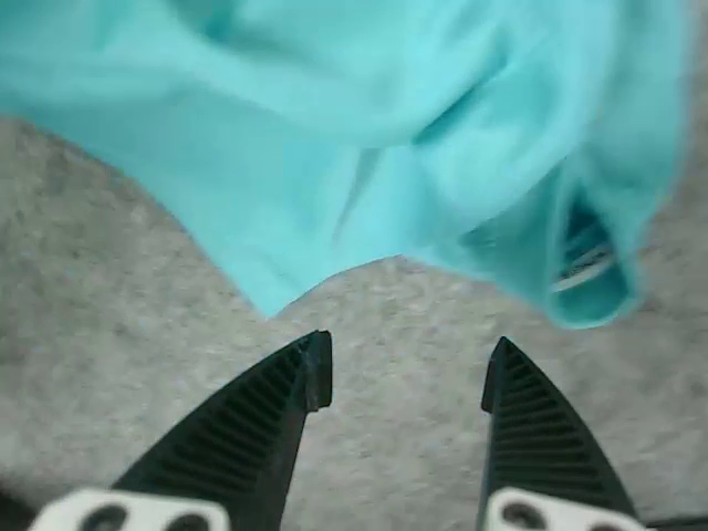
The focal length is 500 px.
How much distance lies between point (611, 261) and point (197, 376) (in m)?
0.176

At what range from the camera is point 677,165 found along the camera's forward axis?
0.175m

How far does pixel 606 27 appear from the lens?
15.8 centimetres

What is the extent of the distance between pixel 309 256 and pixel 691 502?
0.227 m

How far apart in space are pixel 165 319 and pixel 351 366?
80 millimetres

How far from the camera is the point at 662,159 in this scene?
0.175 meters

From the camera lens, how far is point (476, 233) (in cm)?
18.7

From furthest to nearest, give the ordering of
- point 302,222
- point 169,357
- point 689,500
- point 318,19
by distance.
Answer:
point 689,500 → point 169,357 → point 302,222 → point 318,19

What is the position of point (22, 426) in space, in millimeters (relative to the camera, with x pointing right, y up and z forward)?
(-161, -75, 234)

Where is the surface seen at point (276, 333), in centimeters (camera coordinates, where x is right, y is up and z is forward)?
(-3.7, -2.8, 20.8)

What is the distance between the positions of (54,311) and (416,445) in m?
0.167

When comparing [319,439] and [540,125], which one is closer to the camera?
[540,125]

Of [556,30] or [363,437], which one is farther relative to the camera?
[363,437]

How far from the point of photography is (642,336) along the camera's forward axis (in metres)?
0.205

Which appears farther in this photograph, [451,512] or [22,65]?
[451,512]

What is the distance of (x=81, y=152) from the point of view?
17.7 centimetres

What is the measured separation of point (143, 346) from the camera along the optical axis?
21.2 centimetres

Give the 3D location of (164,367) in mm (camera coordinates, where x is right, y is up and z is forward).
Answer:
(-87, -44, 217)

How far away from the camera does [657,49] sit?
6.32 inches

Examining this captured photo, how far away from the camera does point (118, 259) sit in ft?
0.638

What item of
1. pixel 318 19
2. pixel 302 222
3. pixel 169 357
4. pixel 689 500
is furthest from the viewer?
pixel 689 500

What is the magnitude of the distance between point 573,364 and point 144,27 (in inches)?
8.04

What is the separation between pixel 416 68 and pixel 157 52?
0.276 ft
